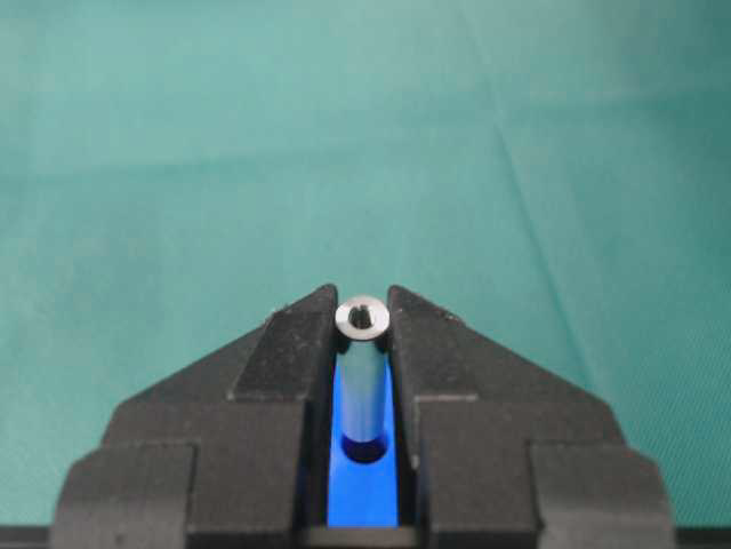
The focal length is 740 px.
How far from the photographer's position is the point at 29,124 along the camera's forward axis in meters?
0.348

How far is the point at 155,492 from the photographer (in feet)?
0.257

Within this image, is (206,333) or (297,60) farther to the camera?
(297,60)

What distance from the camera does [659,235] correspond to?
30.3 cm

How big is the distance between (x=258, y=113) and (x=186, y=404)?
0.272 metres

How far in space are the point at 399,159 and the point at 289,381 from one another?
0.239 m

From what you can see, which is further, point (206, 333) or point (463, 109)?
point (463, 109)

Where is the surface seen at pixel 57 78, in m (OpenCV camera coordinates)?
(-0.149, -0.102, 0.365)

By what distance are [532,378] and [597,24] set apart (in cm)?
32.6

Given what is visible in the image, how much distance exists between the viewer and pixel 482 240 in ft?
0.995

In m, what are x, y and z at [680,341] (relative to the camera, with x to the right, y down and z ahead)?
(0.118, 0.021, 0.274)

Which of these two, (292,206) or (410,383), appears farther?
(292,206)

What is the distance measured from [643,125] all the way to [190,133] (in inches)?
8.17

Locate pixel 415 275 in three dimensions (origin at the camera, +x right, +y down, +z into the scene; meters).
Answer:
(0.022, -0.004, 0.295)

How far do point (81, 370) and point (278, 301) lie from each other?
0.252 feet

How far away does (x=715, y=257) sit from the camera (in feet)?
0.968

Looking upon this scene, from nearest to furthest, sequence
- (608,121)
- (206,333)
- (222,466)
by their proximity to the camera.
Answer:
(222,466), (206,333), (608,121)

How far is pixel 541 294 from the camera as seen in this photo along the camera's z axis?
0.288 m

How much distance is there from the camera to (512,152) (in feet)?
1.084

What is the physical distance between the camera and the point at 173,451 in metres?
0.083

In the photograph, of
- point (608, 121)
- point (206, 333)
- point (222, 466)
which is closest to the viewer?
point (222, 466)

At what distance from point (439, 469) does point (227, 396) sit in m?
0.031

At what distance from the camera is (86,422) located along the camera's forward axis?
0.263 m
